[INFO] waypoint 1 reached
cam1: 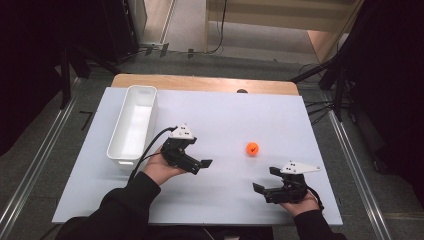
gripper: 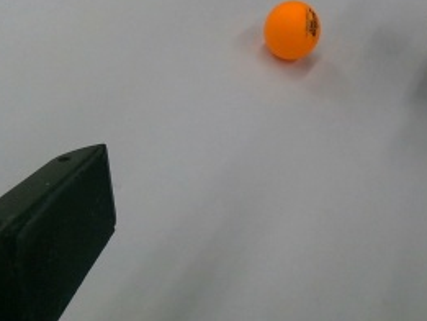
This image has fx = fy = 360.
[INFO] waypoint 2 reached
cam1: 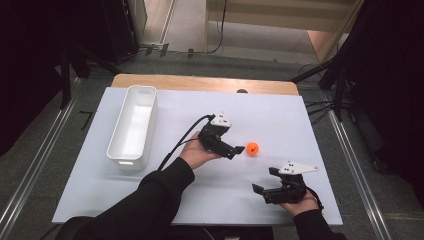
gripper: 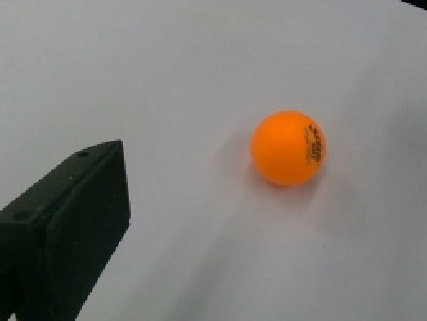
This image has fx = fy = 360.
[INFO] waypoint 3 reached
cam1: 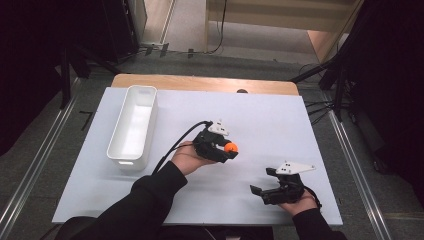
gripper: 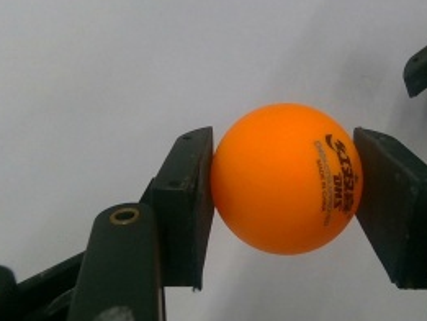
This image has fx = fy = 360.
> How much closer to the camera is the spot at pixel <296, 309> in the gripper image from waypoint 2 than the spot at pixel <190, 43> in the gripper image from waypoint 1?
95 millimetres
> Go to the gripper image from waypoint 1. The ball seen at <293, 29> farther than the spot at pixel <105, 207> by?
140 millimetres
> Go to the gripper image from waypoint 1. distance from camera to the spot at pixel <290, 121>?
227 millimetres
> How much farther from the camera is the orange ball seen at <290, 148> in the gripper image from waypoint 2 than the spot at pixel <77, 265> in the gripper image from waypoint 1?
93 millimetres
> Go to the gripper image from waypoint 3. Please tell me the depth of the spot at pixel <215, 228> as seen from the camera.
181 millimetres
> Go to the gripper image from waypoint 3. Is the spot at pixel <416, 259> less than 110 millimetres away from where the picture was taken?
yes
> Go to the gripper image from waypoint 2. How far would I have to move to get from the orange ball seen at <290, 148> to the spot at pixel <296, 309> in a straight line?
76 millimetres
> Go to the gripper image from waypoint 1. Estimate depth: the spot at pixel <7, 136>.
197 millimetres
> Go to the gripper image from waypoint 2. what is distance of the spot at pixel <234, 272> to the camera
171 millimetres
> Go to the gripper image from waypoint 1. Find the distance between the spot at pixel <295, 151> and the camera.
214 millimetres
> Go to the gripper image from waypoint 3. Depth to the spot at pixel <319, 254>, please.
176 millimetres
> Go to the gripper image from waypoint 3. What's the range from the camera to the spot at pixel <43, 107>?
210 millimetres
